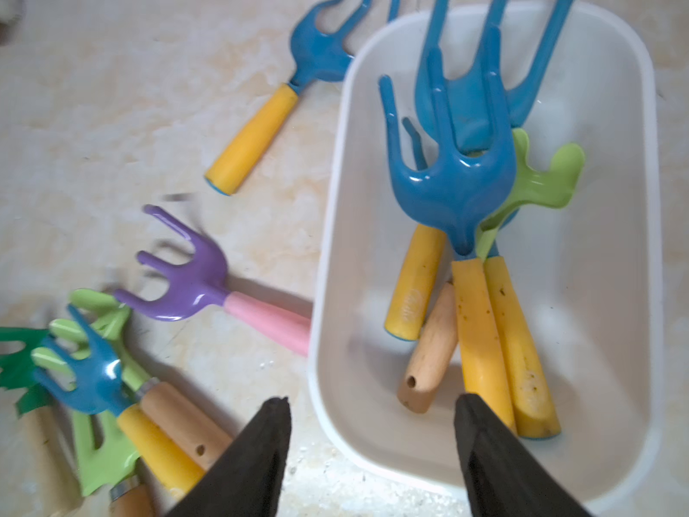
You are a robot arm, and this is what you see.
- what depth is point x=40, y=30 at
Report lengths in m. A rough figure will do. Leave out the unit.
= 0.39
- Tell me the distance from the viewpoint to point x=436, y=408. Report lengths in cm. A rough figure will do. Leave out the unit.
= 19
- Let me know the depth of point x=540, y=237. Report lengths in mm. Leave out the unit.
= 190
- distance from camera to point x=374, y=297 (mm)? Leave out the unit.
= 217
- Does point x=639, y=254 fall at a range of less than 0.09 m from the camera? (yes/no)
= no
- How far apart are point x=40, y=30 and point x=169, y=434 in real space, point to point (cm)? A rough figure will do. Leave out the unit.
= 48
